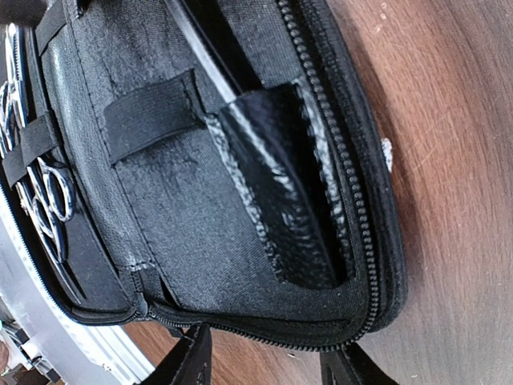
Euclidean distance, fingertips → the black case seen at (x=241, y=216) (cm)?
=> approx 4.9 cm
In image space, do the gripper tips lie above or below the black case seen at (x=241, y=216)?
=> below
